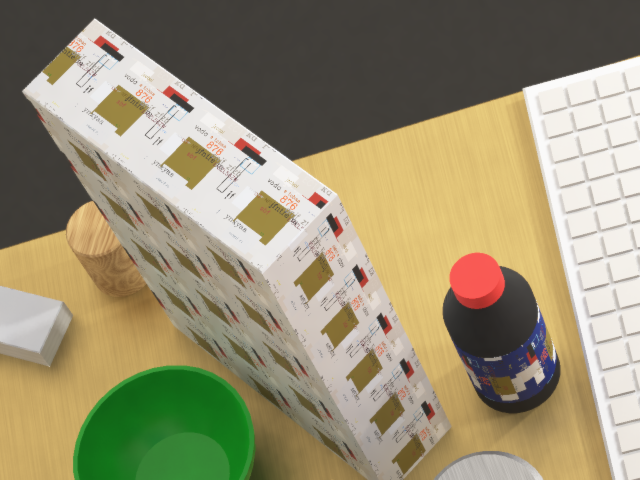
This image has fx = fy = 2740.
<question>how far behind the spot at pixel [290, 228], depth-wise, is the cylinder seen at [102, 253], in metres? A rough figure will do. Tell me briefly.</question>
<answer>Around 0.3 m deeper.</answer>
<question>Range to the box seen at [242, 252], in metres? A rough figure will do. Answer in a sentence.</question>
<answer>Its depth is about 1.4 m.</answer>
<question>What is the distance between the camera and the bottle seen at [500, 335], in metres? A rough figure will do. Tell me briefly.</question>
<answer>Roughly 1.6 m.</answer>
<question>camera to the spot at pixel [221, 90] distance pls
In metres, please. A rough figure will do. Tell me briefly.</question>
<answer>Roughly 2.9 m from the viewpoint.</answer>
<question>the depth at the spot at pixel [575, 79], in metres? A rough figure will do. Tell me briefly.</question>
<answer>Roughly 1.8 m from the viewpoint.</answer>
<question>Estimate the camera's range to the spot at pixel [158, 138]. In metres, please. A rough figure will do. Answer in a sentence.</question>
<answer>The spot at pixel [158, 138] sits about 1.5 m away.</answer>
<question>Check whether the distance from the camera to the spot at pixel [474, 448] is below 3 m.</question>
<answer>Yes.</answer>
